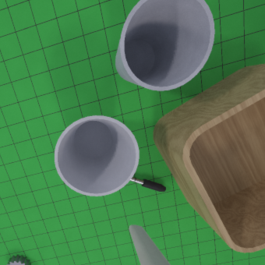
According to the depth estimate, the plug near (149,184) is 29 cm from the camera.
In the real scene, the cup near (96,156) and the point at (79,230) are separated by 13 cm, point to point.
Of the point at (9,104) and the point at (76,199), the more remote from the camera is the point at (76,199).
